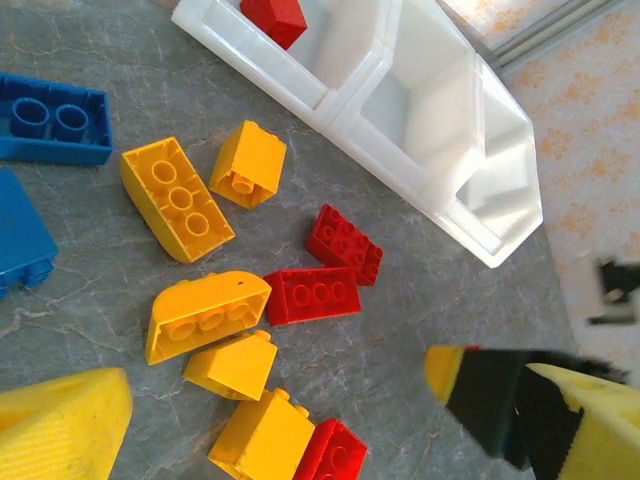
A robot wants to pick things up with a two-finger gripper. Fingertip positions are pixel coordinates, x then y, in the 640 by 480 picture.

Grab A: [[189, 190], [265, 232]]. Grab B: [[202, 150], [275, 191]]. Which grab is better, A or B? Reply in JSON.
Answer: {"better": "B", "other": "slips"}

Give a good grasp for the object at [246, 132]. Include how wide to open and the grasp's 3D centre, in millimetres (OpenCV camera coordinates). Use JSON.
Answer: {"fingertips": [[200, 146], [277, 196]], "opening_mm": 60, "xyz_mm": [-48, -44, 255]}

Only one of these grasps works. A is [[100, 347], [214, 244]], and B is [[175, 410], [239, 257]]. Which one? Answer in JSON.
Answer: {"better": "B", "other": "slips"}

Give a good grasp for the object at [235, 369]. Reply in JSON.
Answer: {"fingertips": [[183, 407], [227, 258]]}

